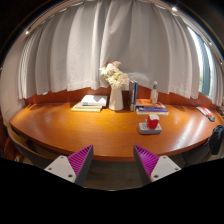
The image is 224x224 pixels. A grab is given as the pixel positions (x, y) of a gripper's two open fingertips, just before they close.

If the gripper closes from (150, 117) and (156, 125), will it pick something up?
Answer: Yes

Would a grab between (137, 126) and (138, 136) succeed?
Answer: No

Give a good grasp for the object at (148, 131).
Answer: [[146, 118], [159, 121]]

